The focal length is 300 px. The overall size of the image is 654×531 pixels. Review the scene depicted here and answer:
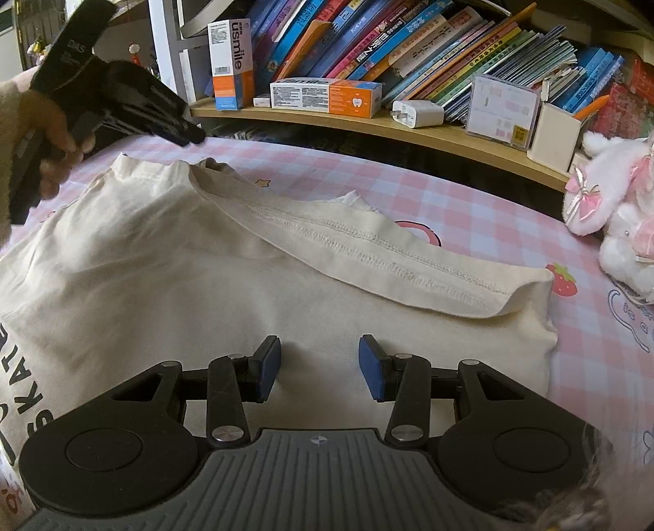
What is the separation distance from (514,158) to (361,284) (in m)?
0.260

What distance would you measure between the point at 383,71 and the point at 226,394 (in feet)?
1.370

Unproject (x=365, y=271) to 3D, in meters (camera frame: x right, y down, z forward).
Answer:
(0.030, 0.001, 0.187)

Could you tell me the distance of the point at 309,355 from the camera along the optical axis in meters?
0.162

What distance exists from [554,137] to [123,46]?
35.90 inches

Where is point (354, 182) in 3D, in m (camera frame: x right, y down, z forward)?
(0.038, -0.089, 0.301)

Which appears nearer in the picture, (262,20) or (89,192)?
(89,192)

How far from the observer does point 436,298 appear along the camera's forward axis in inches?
6.46

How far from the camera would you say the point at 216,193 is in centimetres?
24.9

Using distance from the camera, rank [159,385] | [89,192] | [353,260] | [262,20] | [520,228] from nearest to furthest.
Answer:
[159,385] < [353,260] < [520,228] < [89,192] < [262,20]

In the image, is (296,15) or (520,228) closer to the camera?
(520,228)

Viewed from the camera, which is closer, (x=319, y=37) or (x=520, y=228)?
(x=520, y=228)

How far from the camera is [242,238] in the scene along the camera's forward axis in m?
0.226

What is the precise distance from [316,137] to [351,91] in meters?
0.100

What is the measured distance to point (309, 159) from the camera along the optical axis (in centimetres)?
34.1

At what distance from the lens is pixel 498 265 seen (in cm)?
17.9

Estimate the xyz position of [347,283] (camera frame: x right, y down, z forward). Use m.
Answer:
(0.019, 0.008, 0.189)

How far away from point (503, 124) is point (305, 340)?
33.5 centimetres

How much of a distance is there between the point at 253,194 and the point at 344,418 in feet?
0.615

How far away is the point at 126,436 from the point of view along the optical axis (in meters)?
0.048

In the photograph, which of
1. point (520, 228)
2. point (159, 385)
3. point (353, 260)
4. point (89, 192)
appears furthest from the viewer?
point (89, 192)

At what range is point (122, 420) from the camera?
5.2 centimetres

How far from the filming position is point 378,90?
33.9 cm
